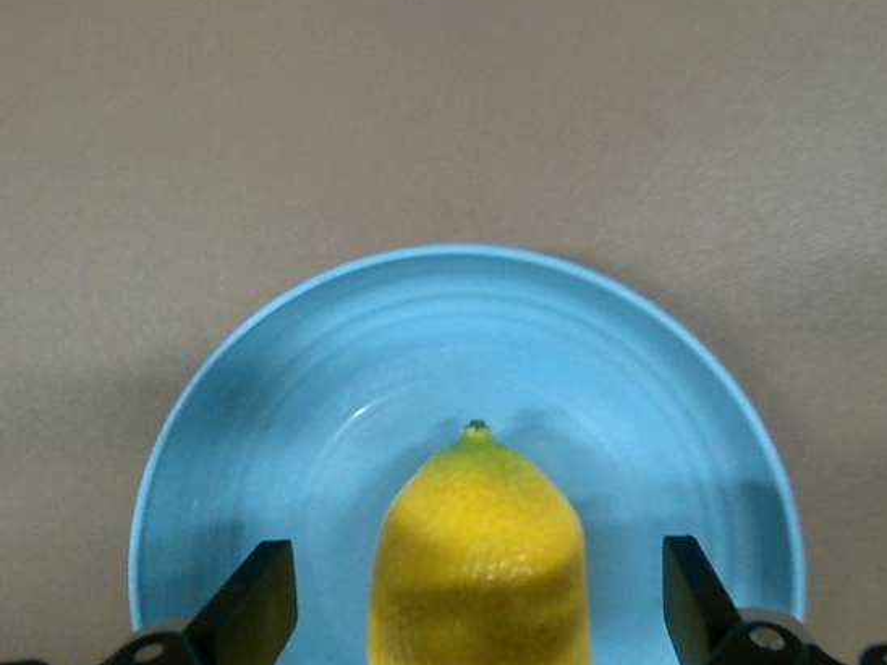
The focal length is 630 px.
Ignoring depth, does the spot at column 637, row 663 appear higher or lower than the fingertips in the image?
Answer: In the image, the spot at column 637, row 663 appears lower than the fingertips.
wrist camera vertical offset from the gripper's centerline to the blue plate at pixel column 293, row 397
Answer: Estimate: 31 mm up.
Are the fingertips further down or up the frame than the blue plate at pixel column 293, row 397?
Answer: In the frame, the fingertips appear further down.
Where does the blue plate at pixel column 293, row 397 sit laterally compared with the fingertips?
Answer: Estimate: 60 mm left.
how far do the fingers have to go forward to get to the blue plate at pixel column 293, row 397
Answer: The blue plate at pixel column 293, row 397: 37 mm.
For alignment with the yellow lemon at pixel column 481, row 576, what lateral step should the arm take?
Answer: 1 mm right to line up with the yellow lemon at pixel column 481, row 576.
